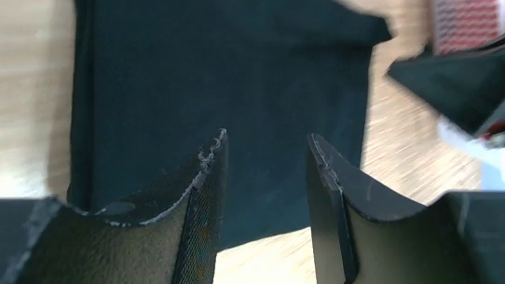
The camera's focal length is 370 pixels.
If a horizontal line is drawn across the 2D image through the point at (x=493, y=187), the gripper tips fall above it.
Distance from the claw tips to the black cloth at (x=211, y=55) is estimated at 13 centimeters.
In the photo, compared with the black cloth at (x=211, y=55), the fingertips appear lower.
